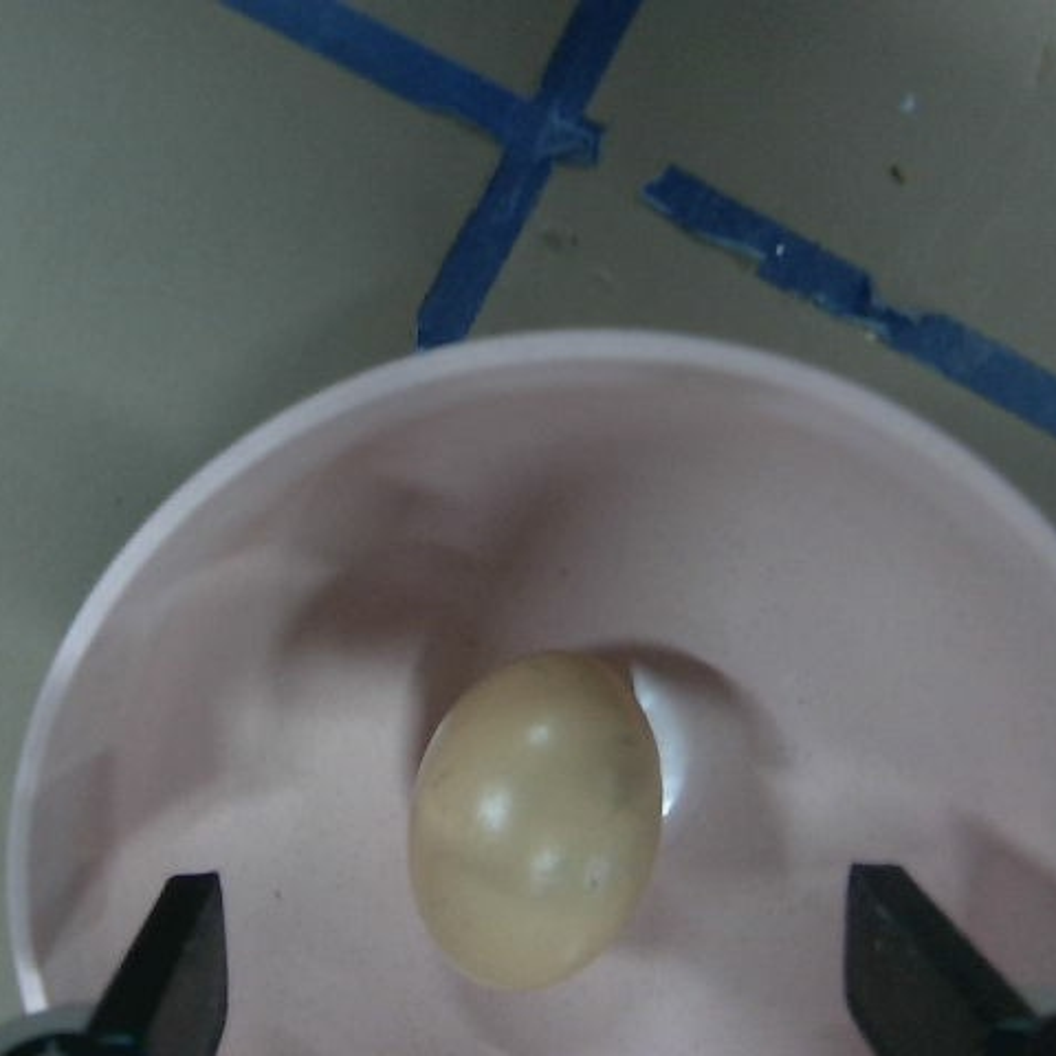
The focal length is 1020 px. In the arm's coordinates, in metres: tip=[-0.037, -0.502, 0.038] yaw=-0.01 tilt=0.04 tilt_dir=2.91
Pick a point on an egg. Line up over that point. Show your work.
Egg: pixel (537, 793)
Spot straight below the gripper: (526, 889)
Offset right in the image ≈ 0.002 m
Offset up in the image ≈ 0.015 m
Image right, in the arm's axes = (cos(yaw), sin(yaw)) = (cos(-0.01), sin(-0.01)) = (1.000, -0.010)
Image up, in the arm's axes = (-sin(yaw), cos(yaw)) = (0.010, 1.000)
Move = offset right × image right + offset up × image up = 0.002 × (1.000, -0.010) + 0.015 × (0.010, 1.000) = (0.002, 0.015) m
Target = tip + move = (-0.037, -0.502) + (0.002, 0.015) = (-0.035, -0.487) m
Distance to move = √(0.002² + 0.015²) = 0.015 m
Lined up before moving (within 0.02 m)? 0.015 < 0.02, so yes
